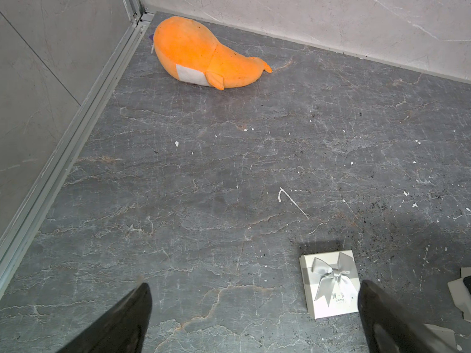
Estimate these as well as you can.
width of the white box? approx. 77 mm
Distance of the white box from the lens? approx. 280 mm
